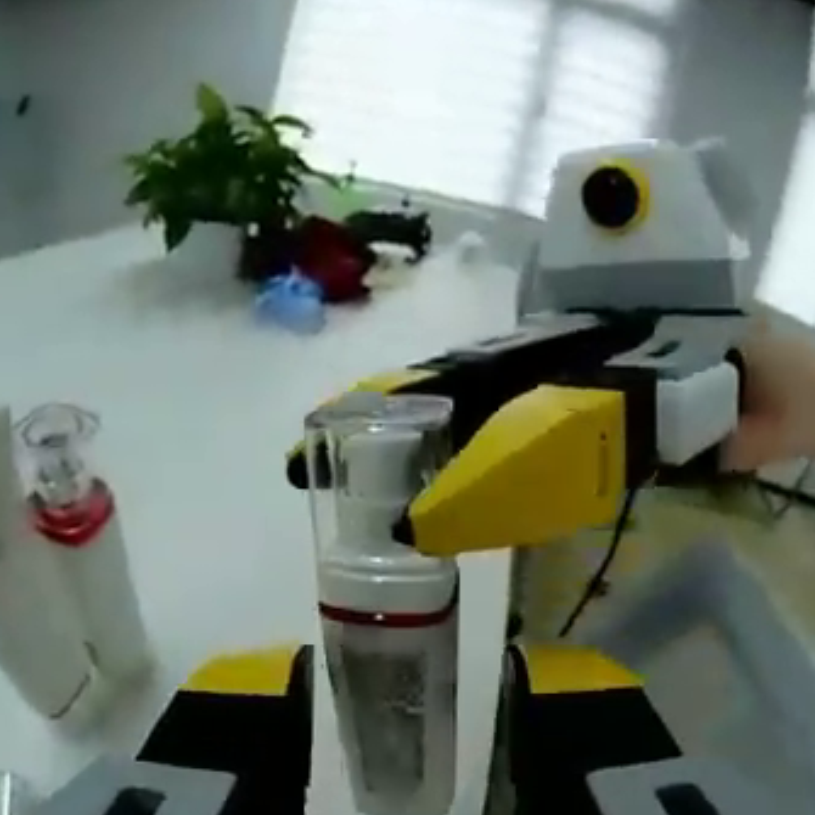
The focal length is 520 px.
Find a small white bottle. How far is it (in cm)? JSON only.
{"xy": [373, 446], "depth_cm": 9.5}
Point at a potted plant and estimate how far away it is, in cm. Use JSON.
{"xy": [232, 173], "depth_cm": 81.6}
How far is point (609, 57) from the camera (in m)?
1.574
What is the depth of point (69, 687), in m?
0.196
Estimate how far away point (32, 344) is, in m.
0.586
